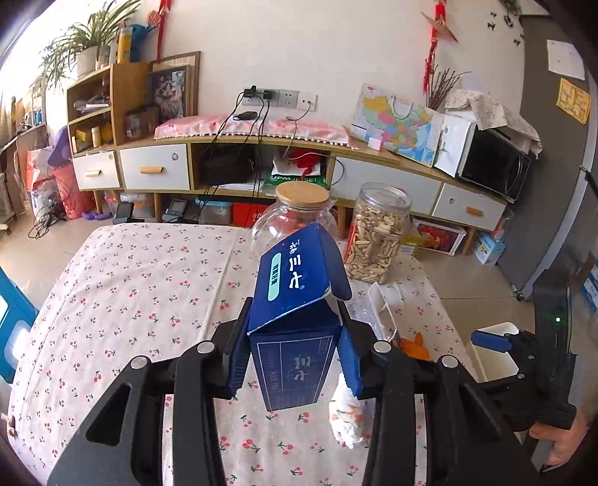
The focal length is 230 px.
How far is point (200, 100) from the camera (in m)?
0.88
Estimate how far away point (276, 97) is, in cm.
88.6
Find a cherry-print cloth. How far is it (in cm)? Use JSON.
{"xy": [152, 291], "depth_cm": 30.9}
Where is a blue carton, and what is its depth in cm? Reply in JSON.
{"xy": [293, 329], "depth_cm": 8.6}
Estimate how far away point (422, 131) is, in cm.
83.8
